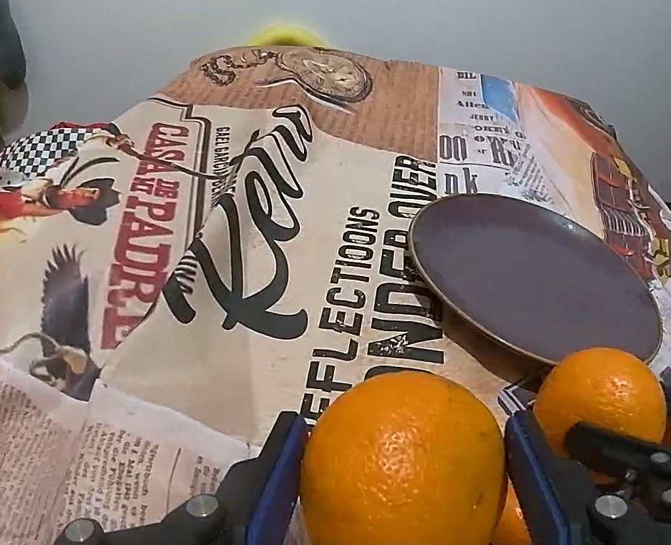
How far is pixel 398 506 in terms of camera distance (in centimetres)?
8.4

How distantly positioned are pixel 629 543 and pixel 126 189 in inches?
13.31

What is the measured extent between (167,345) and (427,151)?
1.131ft

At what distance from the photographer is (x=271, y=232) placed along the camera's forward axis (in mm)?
305

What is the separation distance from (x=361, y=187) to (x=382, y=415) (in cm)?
29.5

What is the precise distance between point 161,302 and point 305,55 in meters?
0.442

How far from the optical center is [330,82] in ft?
1.665

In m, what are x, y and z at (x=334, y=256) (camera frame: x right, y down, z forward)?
(-0.001, -0.011, 0.289)

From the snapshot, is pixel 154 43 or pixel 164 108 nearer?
pixel 164 108

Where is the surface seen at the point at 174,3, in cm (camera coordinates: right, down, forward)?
(-50.2, -78.4, 105.4)

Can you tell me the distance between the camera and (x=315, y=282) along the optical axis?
268 mm

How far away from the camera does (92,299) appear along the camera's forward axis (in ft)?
0.757

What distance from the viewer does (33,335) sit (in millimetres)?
205

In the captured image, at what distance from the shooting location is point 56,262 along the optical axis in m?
0.231

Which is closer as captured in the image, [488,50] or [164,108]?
[164,108]

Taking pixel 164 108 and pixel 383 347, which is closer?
pixel 383 347

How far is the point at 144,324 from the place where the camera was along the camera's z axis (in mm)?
203

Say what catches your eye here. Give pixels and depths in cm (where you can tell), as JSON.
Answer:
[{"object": "purple plate", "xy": [534, 285], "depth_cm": 29.0}, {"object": "tablecloth", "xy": [158, 292]}]
